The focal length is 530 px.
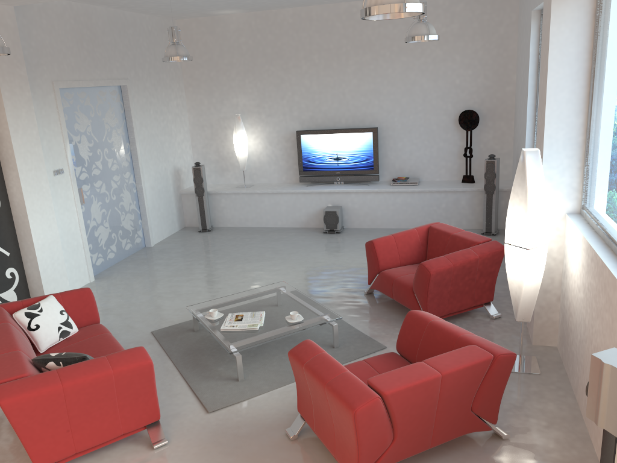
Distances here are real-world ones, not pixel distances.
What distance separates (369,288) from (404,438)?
9.54 ft

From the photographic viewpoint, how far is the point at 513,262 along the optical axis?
13.6 feet

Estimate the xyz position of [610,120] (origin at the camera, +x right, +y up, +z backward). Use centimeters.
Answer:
(203, 74, -359)

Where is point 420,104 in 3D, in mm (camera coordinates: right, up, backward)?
(1779, 2019, -8506)

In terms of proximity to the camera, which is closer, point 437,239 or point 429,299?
point 429,299

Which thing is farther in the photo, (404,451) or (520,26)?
(520,26)

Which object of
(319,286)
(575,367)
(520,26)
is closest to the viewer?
(575,367)

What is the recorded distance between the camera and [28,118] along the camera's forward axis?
573cm

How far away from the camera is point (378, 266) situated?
568 cm

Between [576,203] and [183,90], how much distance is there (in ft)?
23.3

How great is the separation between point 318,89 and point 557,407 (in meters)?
6.39

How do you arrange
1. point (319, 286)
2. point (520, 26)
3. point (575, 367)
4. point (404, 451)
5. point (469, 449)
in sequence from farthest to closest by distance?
1. point (520, 26)
2. point (319, 286)
3. point (575, 367)
4. point (469, 449)
5. point (404, 451)

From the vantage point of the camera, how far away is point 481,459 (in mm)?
3389

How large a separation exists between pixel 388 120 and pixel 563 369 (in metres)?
5.32

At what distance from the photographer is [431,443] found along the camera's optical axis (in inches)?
128

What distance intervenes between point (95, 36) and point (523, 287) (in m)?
6.18

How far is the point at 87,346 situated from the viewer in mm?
4376

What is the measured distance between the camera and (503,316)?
17.4 feet

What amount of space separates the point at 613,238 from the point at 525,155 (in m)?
0.84

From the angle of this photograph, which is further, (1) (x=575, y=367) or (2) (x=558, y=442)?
(1) (x=575, y=367)

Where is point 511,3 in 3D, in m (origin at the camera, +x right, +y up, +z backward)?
(2.96, 3.32, -7.79)

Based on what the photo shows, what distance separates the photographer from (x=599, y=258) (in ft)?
10.9

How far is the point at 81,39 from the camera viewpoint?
6825mm
